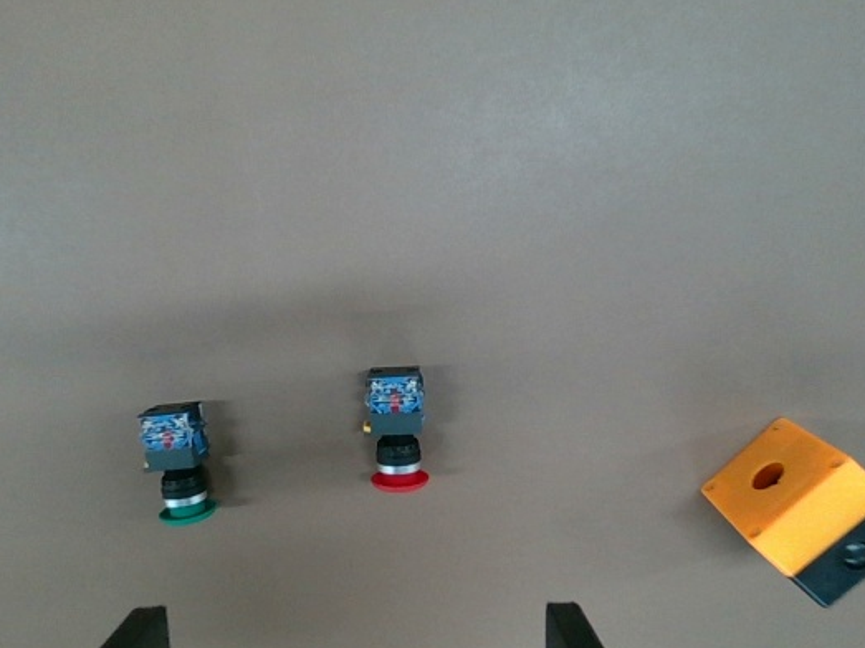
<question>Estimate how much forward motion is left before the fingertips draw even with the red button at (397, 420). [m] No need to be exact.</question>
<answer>0.24 m</answer>
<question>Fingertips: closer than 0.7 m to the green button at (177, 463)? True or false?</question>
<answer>true</answer>
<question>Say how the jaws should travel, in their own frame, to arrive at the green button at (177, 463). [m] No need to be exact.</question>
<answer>left 0.13 m, then down 0.02 m, then forward 0.25 m</answer>
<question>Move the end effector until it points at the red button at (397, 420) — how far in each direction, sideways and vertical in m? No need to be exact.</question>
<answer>right 0.01 m, then up 0.01 m</answer>
